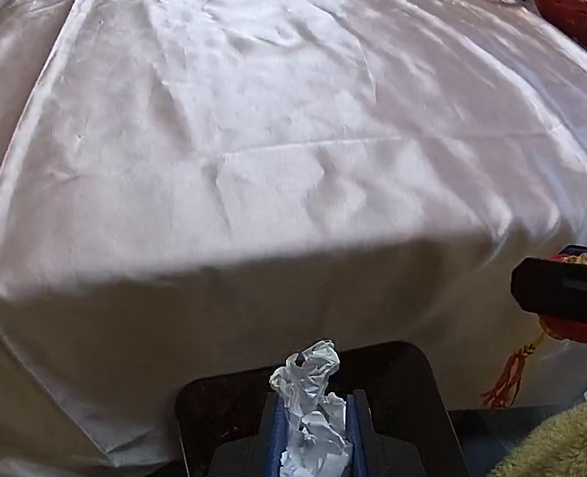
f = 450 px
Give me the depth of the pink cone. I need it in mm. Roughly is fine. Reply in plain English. No pink cone in view, so I can't say.
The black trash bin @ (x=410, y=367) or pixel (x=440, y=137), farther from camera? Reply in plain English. When the black trash bin @ (x=410, y=367) and pixel (x=440, y=137) are compared by camera distance, the farther is the black trash bin @ (x=410, y=367).
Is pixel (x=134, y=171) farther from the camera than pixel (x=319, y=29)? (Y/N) N
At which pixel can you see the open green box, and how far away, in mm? No open green box in view, so I can't say.
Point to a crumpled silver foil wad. (x=312, y=435)
